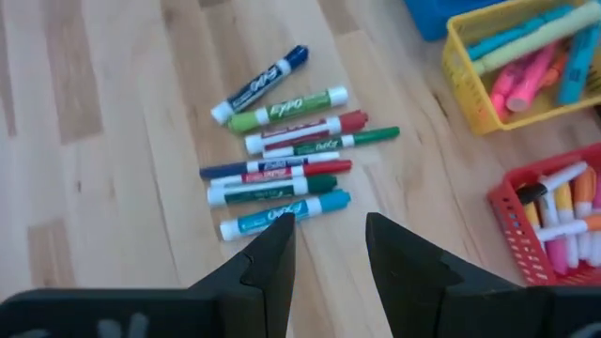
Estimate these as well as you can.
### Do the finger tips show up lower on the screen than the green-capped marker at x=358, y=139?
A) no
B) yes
B

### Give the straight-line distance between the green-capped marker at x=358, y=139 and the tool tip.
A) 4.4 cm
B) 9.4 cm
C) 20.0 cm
C

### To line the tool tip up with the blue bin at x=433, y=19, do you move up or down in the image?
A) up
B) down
A

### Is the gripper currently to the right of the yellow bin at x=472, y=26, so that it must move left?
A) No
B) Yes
A

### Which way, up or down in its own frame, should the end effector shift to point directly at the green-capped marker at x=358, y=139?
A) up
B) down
B

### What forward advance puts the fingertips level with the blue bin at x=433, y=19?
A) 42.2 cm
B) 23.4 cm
B

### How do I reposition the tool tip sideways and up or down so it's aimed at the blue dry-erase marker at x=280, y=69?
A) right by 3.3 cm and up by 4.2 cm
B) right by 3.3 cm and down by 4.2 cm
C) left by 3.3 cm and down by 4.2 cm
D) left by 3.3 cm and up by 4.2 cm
D

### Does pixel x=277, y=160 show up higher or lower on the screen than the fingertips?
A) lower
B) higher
B

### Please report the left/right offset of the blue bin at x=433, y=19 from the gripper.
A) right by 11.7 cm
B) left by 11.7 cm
A

